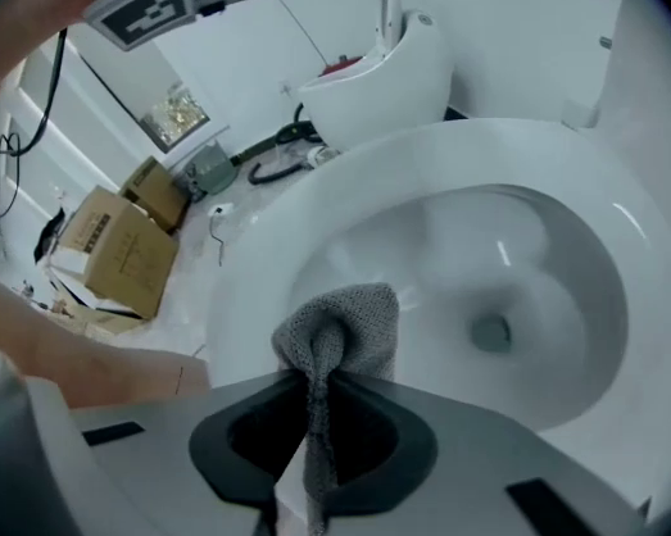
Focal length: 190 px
> Let me know the depth of the spot at pixel [258, 208].
104.5 centimeters.
> Let me know the depth of the grey knitted cloth near [341, 325].
10.3 centimeters.
> Let me know the depth of the spot at pixel [308, 341].
9.8 centimeters.
